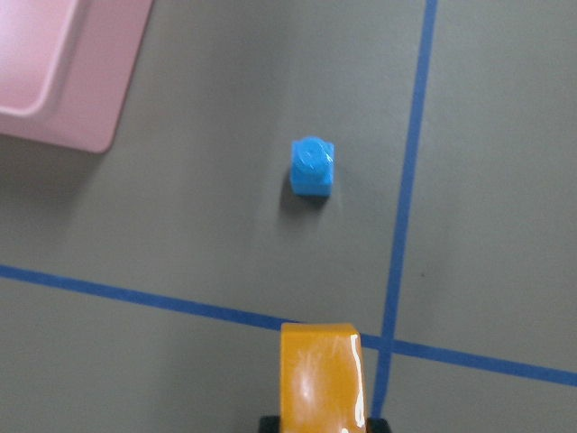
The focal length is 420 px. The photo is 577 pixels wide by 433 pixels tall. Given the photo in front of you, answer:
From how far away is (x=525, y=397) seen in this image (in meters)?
0.305

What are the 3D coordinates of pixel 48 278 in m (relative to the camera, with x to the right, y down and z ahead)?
(-0.199, 0.052, 0.344)

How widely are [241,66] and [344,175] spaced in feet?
0.442

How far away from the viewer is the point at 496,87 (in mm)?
349

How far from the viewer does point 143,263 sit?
0.341m

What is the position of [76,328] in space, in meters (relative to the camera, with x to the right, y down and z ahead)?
(-0.172, 0.091, 0.335)

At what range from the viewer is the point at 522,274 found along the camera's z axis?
32.0cm

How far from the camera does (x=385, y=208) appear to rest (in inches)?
13.26

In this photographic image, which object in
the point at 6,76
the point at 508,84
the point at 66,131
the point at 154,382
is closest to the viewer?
the point at 66,131

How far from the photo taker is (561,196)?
32.9cm

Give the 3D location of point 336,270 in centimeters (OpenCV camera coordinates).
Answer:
(3.7, 4.4, 33.0)

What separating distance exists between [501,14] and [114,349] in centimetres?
42.9

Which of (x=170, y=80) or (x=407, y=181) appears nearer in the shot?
(x=407, y=181)

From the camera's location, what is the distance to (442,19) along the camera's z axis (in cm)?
36.4

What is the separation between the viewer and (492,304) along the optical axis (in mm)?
318

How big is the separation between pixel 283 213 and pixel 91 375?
0.198 meters

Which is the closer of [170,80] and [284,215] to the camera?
[284,215]

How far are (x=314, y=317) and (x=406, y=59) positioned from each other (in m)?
0.232

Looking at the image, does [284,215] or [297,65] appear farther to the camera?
[297,65]

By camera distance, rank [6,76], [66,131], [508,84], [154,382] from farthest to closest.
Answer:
1. [6,76]
2. [508,84]
3. [154,382]
4. [66,131]

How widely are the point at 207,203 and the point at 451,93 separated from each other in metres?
0.224

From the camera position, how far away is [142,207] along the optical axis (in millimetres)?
350

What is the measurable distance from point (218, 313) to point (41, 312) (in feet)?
0.481
